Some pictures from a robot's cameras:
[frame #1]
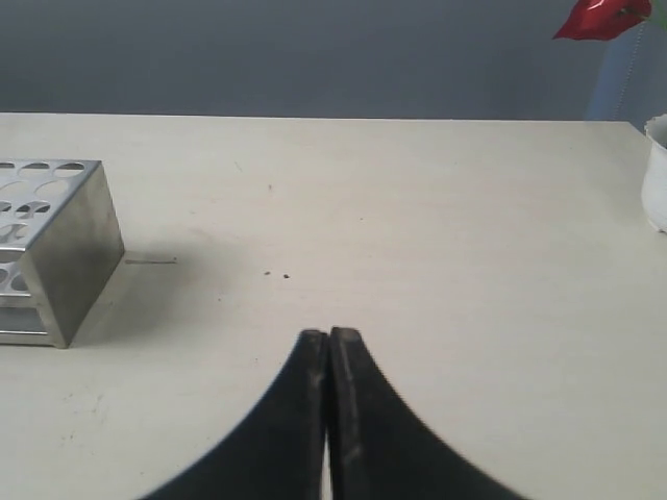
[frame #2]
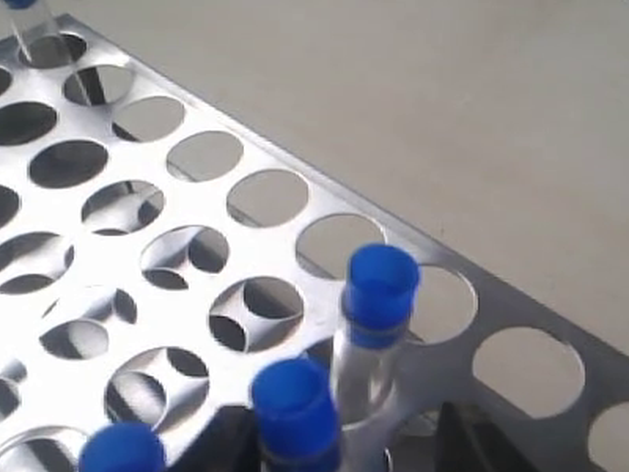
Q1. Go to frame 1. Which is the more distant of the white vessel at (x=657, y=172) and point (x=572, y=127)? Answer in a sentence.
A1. That would be point (x=572, y=127).

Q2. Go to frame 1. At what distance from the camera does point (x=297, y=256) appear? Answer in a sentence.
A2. It's about 43.1 centimeters away.

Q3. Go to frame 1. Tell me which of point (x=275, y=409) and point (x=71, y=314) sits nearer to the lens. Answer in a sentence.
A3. The closer one is point (x=275, y=409).

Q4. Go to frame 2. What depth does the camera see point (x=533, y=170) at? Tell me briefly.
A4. Estimated at 32.0 centimeters.

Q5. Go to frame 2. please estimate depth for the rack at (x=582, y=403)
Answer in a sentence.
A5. It's 14.3 centimeters away.

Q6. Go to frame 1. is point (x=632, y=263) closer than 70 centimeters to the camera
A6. Yep

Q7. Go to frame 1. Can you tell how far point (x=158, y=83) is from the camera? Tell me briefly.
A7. 94.1 centimeters.

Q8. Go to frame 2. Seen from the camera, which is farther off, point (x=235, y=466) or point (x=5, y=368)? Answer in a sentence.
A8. Point (x=5, y=368), it's more distant.

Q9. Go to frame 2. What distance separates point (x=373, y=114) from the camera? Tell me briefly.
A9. Approximately 35.7 centimeters.

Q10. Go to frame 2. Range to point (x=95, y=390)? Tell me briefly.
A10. Looks like 15.9 centimeters.

